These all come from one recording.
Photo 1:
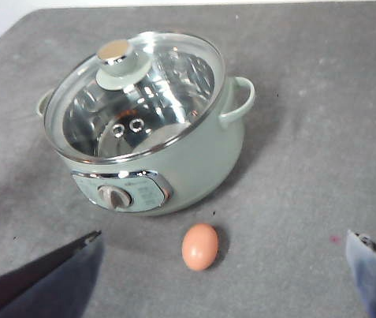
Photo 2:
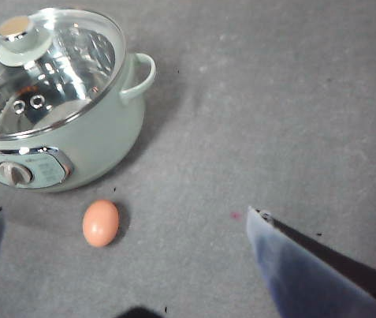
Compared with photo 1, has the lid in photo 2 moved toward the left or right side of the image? left
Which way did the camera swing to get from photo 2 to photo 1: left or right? left
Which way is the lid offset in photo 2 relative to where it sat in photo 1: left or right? left
